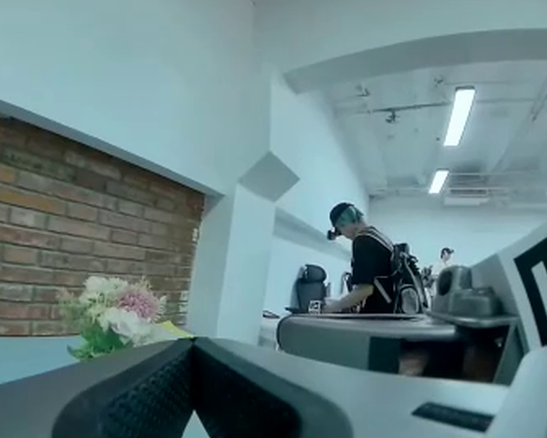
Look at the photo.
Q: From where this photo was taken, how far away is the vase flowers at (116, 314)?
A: 0.9 feet
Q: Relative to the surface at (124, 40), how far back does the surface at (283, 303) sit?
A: 5.0 feet
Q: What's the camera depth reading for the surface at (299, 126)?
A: 4.8 feet
